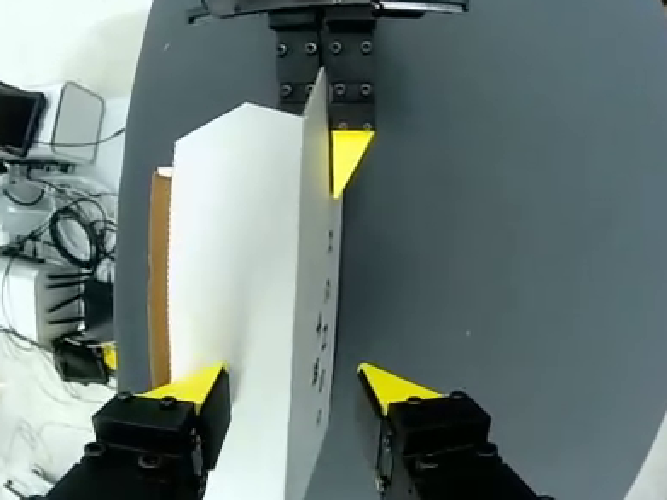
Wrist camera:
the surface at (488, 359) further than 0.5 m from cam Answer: no
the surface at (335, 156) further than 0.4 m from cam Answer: no
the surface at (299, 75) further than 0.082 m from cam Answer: yes
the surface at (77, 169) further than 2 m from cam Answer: no
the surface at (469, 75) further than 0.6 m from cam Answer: no
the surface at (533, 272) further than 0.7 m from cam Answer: no
